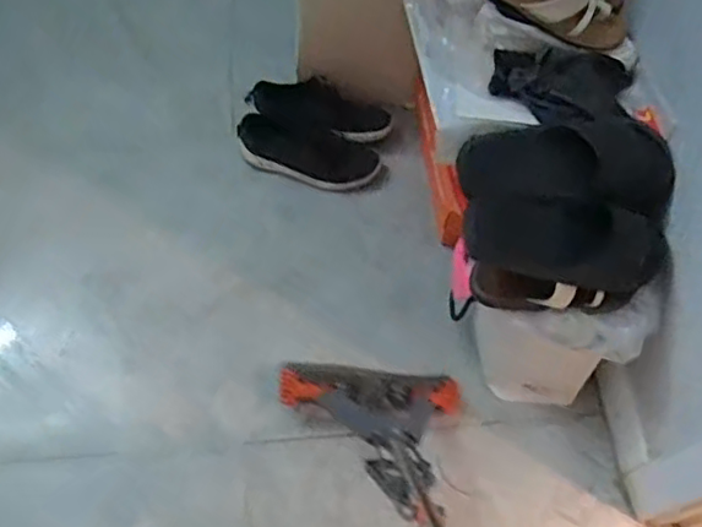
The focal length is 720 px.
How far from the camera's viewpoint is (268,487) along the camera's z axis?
3.491ft

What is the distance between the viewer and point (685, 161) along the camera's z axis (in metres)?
0.94

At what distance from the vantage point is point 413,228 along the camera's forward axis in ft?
4.25

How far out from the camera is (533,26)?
0.99m

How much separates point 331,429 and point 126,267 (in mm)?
450

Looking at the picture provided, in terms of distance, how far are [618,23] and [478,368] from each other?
0.55 metres

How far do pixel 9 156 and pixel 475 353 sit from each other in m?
0.91

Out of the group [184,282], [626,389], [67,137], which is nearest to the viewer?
[626,389]

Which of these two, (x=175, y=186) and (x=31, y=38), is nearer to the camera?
(x=175, y=186)

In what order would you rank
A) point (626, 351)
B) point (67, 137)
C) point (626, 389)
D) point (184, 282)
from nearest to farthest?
1. point (626, 351)
2. point (626, 389)
3. point (184, 282)
4. point (67, 137)

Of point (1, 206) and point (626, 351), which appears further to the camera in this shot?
point (1, 206)

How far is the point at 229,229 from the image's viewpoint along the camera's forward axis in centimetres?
125.7

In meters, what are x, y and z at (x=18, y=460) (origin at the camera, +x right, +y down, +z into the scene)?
(-0.480, 0.284, 1.043)

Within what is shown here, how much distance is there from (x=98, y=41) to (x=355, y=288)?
2.460 ft

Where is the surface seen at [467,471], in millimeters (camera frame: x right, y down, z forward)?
(174, 311, 1080)

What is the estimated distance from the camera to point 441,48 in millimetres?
1011

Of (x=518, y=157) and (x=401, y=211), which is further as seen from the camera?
(x=401, y=211)

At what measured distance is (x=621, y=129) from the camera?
0.96 m

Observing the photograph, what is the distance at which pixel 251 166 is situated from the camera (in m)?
1.32

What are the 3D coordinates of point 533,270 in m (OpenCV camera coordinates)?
(0.239, 0.009, 0.944)

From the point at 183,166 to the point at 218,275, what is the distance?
0.786 feet

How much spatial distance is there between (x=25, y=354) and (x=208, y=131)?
500mm

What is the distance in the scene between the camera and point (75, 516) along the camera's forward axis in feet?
3.38
